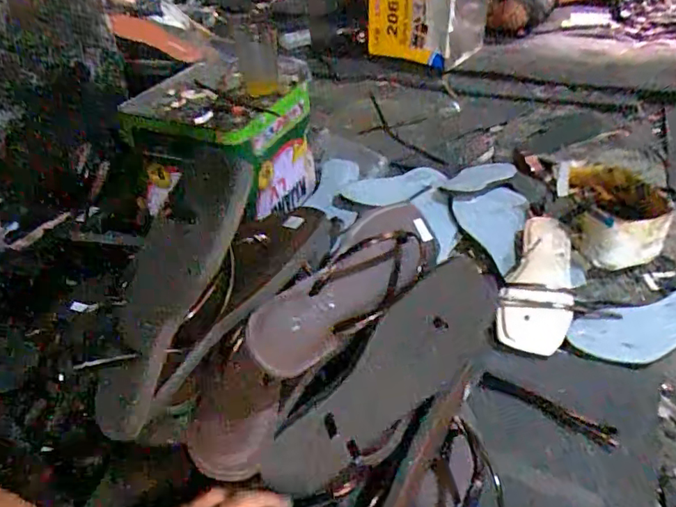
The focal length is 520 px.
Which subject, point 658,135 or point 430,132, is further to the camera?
point 430,132

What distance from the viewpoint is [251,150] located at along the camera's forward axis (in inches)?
31.39

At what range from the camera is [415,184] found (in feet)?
3.159

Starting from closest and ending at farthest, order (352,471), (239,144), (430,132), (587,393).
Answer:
1. (352,471)
2. (587,393)
3. (239,144)
4. (430,132)

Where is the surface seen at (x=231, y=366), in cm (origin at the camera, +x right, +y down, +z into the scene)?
(-8.6, 9.1, 41.6)

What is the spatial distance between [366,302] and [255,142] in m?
0.420

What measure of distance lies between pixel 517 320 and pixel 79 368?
55.2cm

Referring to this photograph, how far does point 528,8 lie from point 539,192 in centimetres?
87.4

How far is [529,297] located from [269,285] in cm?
45.2

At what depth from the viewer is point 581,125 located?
4.064 ft

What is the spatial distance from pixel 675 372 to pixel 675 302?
0.130 meters

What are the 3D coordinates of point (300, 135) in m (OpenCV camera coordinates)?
(-0.065, -0.203, 0.896)

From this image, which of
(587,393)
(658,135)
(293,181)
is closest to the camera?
(587,393)

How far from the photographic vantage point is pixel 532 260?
0.779m

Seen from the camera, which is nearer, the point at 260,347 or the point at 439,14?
the point at 260,347

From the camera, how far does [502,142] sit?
1.250 m

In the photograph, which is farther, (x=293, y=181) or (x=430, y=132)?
(x=430, y=132)

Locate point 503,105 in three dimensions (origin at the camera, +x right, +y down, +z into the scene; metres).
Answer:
(0.385, -0.345, 1.232)

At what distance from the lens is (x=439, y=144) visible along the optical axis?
1254 millimetres

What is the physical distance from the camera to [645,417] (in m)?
0.614

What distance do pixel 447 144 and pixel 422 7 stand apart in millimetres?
407

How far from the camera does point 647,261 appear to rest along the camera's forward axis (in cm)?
82.8

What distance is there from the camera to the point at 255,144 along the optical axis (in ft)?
2.582
